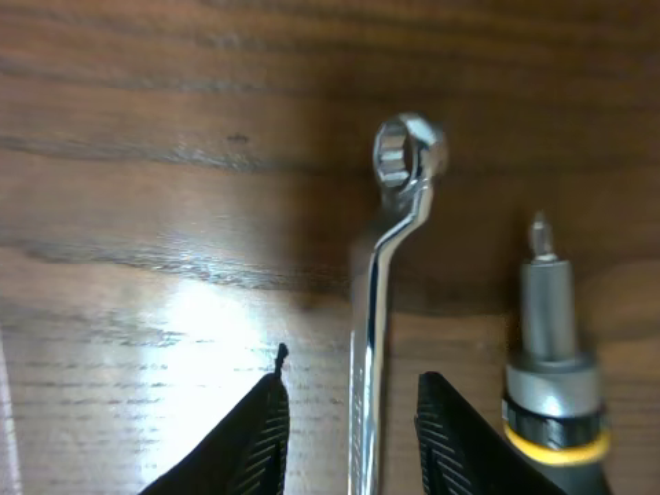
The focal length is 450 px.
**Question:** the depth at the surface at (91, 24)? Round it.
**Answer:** 0.10 meters.

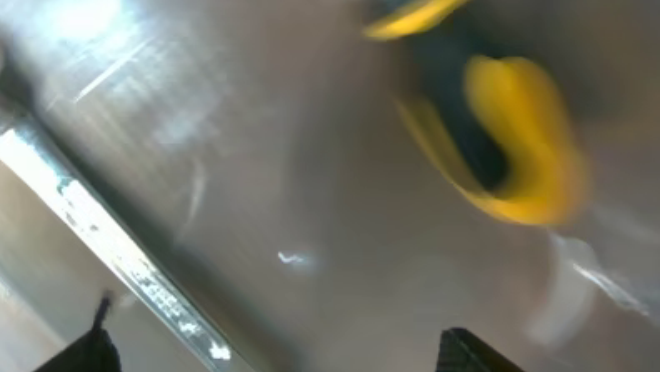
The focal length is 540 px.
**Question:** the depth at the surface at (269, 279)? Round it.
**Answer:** 0.18 meters.

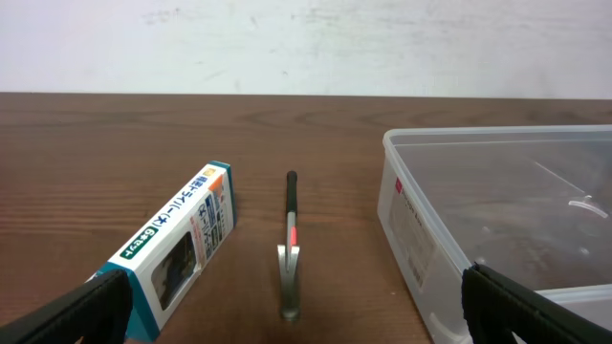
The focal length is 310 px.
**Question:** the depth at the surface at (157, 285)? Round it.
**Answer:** 0.22 meters.

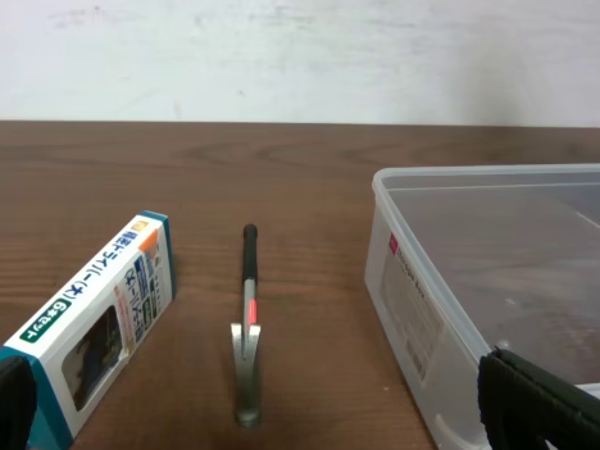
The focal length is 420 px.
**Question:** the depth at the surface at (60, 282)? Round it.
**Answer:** 0.32 meters.

